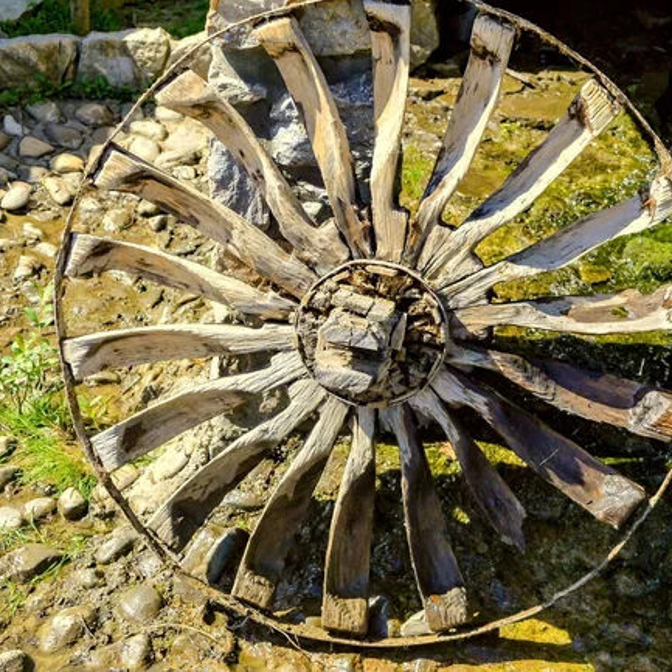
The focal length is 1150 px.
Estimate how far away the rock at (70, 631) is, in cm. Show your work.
Edge pixels: (38, 647), (94, 608)
Physical span ≈ 20.9 cm
Span in pixels = sqrt((94 - 38)^2 + (647 - 608)^2) = 68 px
Depth = focal length * physical span / span in pixels = 1150 * 20.9 / 68 = 353.5 cm
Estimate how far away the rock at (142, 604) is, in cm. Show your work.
Edge pixels: (116, 604), (163, 604)
Physical span ≈ 14.8 cm
Span in pixels = 163 - 116 = 47 px
Depth = focal length * physical span / span in pixels = 1150 * 14.8 / 47 = 362.1 cm
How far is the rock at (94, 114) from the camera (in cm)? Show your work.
Edge pixels: (74, 115), (113, 115)
Physical span ≈ 20.3 cm
Span in pixels = 113 - 74 = 39 px
Depth = focal length * physical span / span in pixels = 1150 * 20.3 / 39 = 598.6 cm
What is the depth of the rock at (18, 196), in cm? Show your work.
Edge pixels: (24, 182), (7, 211)
Physical span ≈ 15.9 cm
Span in pixels = sqrt((24 - 7)^2 + (211 - 182)^2) = 34 px
Depth = focal length * physical span / span in pixels = 1150 * 15.9 / 34 = 537.8 cm
